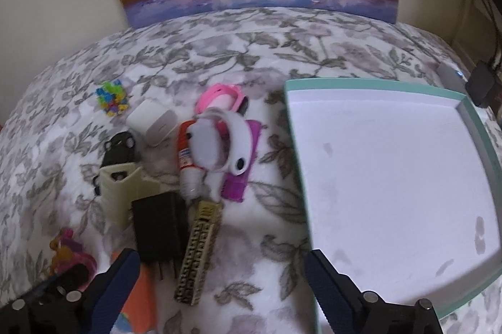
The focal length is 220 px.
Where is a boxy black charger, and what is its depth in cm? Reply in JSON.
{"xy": [159, 226], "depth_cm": 16.1}
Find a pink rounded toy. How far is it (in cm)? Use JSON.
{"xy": [220, 97], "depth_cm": 23.5}
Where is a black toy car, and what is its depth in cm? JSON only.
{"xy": [119, 151], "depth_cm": 20.8}
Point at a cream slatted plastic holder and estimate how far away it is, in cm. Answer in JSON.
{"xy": [119, 190], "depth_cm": 15.7}
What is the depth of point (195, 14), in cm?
35.4
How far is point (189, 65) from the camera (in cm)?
27.1
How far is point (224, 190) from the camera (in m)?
0.183
